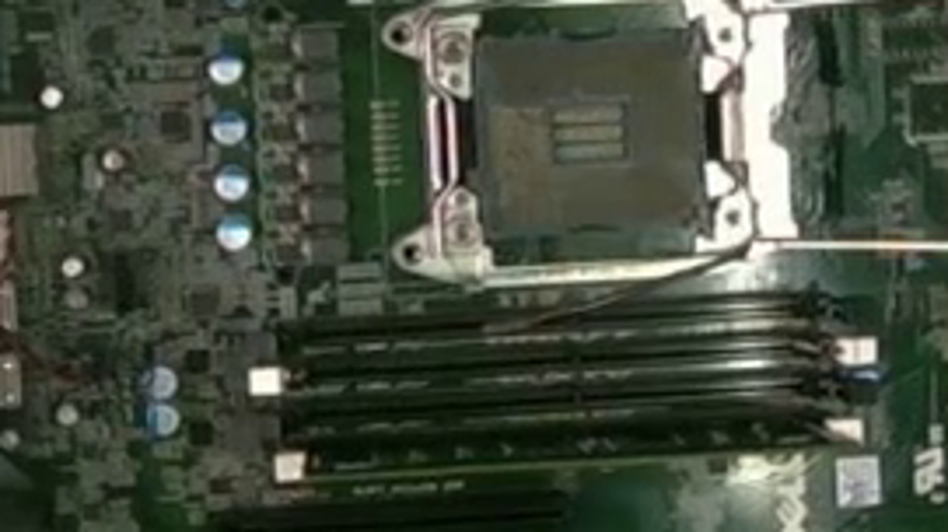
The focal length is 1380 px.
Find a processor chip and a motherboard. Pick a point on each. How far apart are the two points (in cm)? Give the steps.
Processor chip: at (585, 124), depth: about 35.1 cm
Motherboard: at (526, 229), depth: about 35.1 cm
Offset in the image plane: about 3.1 cm
Depth offset = 35.1 - 35.1 = 0.0 cm
Total distance = sqrt(offset in the image plane^2 + depth offset^2) = sqrt(3.1^2 + 0.0^2) = 3.1 cm
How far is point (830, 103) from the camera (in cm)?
35.3
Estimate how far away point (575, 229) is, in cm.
35.2
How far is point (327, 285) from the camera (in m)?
0.352
